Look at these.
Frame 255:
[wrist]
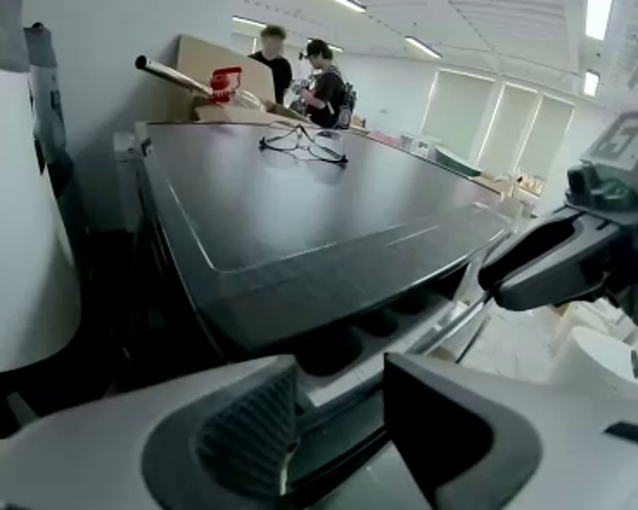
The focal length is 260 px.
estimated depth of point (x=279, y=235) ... 19.0 cm
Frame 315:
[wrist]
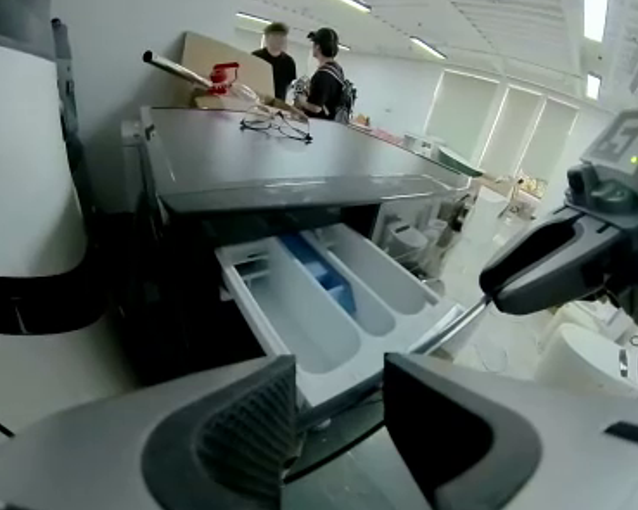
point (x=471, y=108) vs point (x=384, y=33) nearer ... point (x=384, y=33)
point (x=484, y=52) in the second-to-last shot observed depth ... 351.9 cm
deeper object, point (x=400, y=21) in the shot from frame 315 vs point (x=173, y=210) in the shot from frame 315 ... point (x=400, y=21) in the shot from frame 315
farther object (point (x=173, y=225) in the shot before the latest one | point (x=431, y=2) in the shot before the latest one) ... point (x=431, y=2) in the shot before the latest one
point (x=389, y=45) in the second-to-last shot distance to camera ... 458.1 cm
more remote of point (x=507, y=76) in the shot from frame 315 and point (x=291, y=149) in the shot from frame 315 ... point (x=507, y=76) in the shot from frame 315
